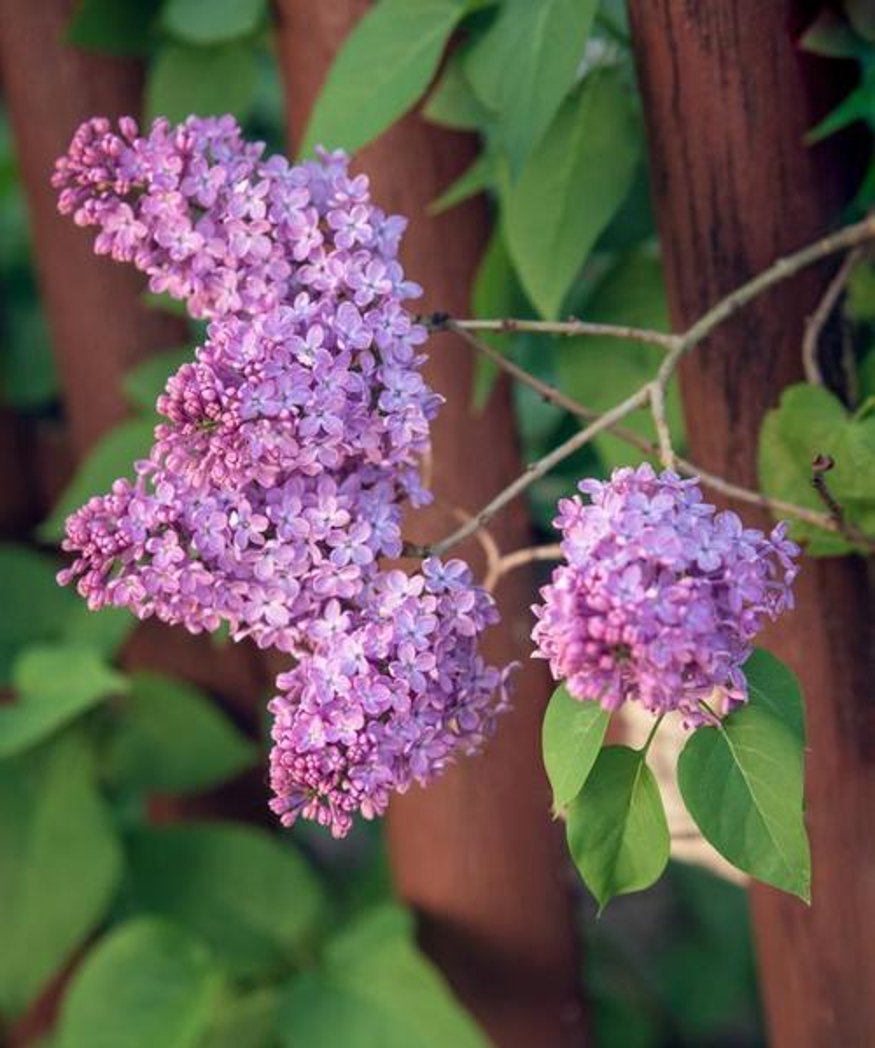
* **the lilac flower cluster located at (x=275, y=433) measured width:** 0.110 m
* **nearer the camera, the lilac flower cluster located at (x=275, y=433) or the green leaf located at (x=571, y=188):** The lilac flower cluster
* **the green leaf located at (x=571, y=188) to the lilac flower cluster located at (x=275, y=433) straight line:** 0.220 m
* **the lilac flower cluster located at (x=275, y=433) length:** 0.205 m
